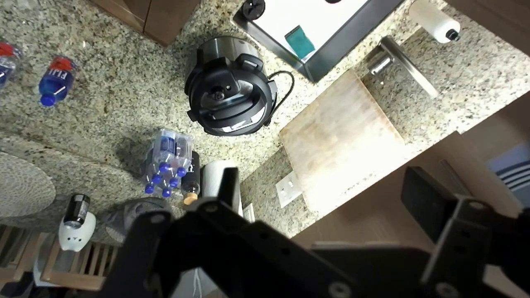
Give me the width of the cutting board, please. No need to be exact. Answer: Roughly 371 mm
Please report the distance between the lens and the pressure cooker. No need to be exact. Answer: Roughly 765 mm
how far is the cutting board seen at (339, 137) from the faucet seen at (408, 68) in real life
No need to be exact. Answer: Roughly 344 mm
